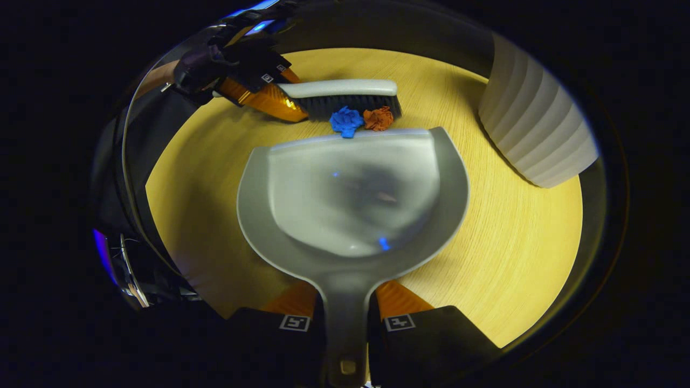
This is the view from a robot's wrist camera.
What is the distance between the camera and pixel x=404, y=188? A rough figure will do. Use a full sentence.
From the lens, pixel x=404, y=188 is about 6 in away.
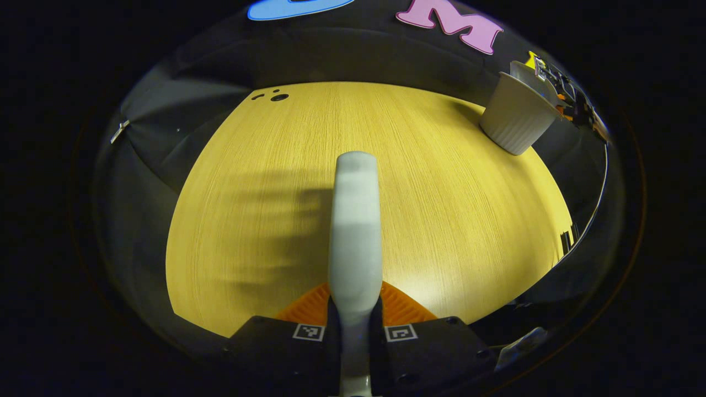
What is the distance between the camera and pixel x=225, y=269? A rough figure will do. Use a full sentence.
From the lens, pixel x=225, y=269 is about 7 in away.
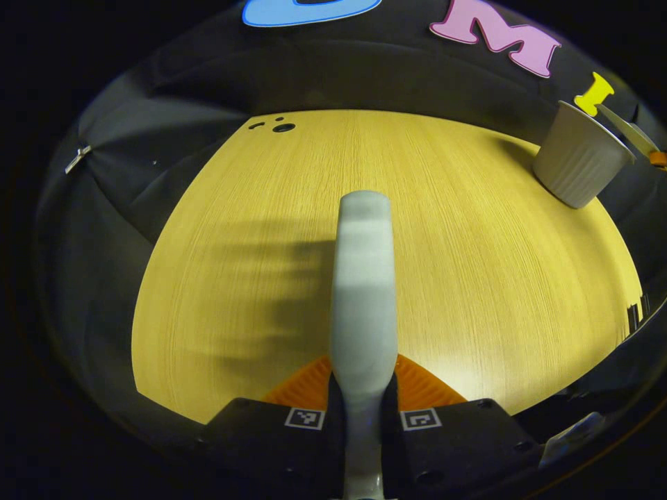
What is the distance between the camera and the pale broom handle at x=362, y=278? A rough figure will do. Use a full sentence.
From the lens, the pale broom handle at x=362, y=278 is about 5 in away.
